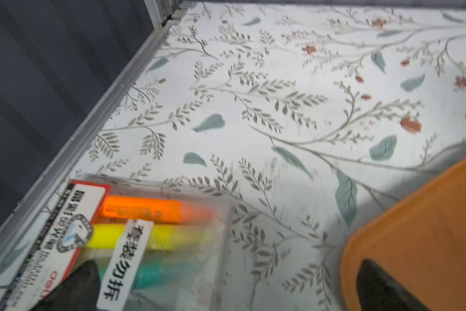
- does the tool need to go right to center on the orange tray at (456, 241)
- yes
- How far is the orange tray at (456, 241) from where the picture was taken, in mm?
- 162 mm
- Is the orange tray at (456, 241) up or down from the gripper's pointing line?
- down
